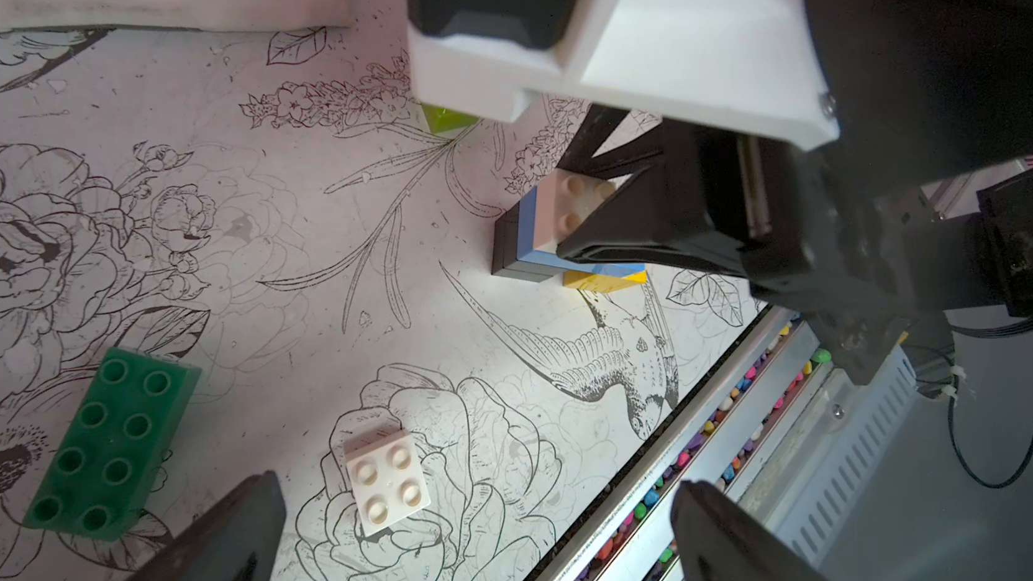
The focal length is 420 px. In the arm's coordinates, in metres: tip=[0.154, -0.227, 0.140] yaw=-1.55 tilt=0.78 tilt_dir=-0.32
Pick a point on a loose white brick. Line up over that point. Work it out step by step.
Loose white brick: at (388, 480)
Where the gripper would land: (407, 442)
Gap right in the picture ≈ -0.007 m
Gap up in the picture ≈ -0.015 m
Picture right, in the arm's axes = (cos(yaw), sin(yaw)) = (cos(-1.55), sin(-1.55)) = (0.021, -1.000)
Picture up, in the arm's axes = (-sin(yaw), cos(yaw)) = (1.000, 0.021)
Move = gap right × picture right + gap up × picture up = -0.007 × (0.021, -1.000) + (-0.015) × (1.000, 0.021) = (-0.015, 0.007) m
New position = tip + move = (0.154, -0.227) + (-0.015, 0.007) = (0.139, -0.220) m
Distance to move = √((-0.015)² + 0.007²) = 0.017 m
Lined up already (within 0.02 m)? 0.017 < 0.02, so yes
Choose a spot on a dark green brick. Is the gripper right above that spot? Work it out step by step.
Dark green brick: at (110, 443)
Where the gripper would land: (407, 442)
Gap right in the picture ≈ -0.116 m
Gap up in the picture ≈ 0.003 m
Picture right, in the arm's axes = (cos(yaw), sin(yaw)) = (cos(-1.55), sin(-1.55)) = (0.021, -1.000)
Picture up, in the arm's axes = (-sin(yaw), cos(yaw)) = (1.000, 0.021)
Move = gap right × picture right + gap up × picture up = -0.116 × (0.021, -1.000) + 0.003 × (1.000, 0.021) = (0.001, 0.116) m
New position = tip + move = (0.154, -0.227) + (0.001, 0.116) = (0.155, -0.111) m
Distance to move = √(0.001² + 0.116²) = 0.116 m
Lined up (within 0.02 m)? 0.116 ≥ 0.02, so no
